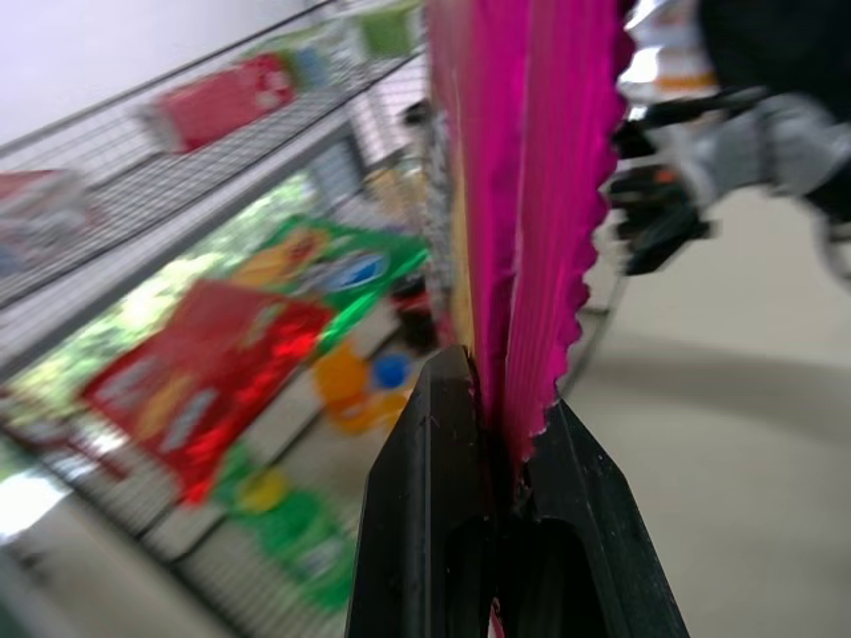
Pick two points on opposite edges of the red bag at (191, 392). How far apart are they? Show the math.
True span ≈ 13.7 cm
Endpoints: (140, 446), (284, 298)
Span in the image = √((284 - 140)² + (446 - 298)²) = 206 px
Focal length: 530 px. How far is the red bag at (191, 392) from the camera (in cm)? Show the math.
Distance from the camera = focal length × true span / span in the image = 530 × 13.7 / 206 = 35.2 cm
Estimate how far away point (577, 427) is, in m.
0.070
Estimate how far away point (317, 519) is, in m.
0.393
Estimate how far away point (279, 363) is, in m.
0.339
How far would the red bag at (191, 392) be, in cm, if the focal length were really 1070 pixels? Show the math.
Distance from the camera = focal length × true span / span in the image = 1070 × 13.7 / 206 = 71.2 cm
